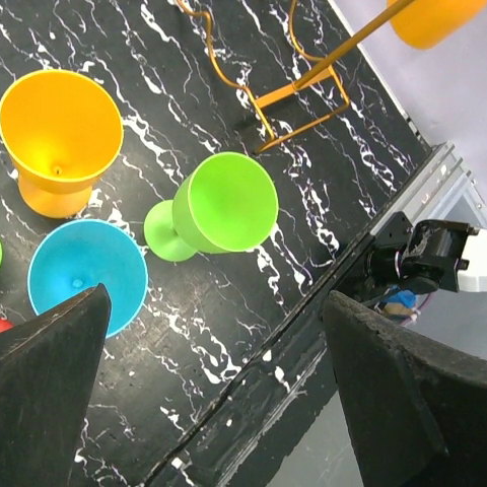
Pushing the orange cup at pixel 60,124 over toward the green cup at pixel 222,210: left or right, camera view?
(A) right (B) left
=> A
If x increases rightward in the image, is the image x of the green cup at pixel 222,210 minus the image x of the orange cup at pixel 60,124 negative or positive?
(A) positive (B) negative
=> A
